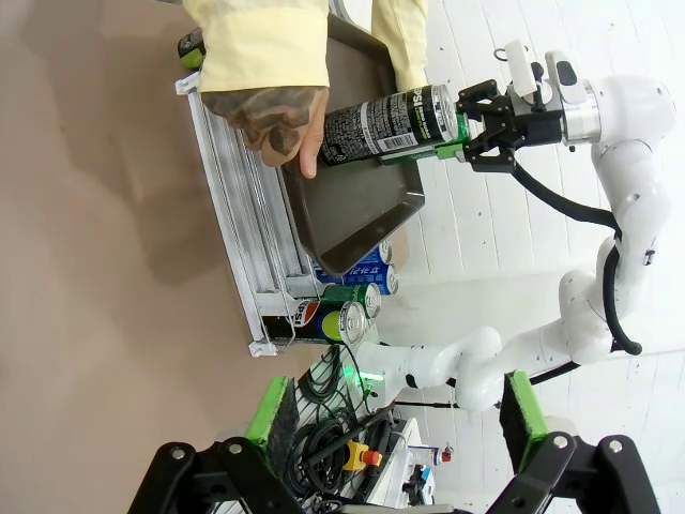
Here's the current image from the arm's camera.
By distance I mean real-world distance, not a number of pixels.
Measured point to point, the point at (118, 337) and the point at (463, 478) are 279.0cm apart.
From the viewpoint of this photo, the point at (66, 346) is 29.4cm away.
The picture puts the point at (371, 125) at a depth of 42.5cm.
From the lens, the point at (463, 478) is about 241.8cm away.
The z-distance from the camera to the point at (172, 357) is 40.5cm.
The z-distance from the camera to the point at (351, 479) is 96.5cm.
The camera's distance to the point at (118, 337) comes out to 34.5cm.
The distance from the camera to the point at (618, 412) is 182.1cm.
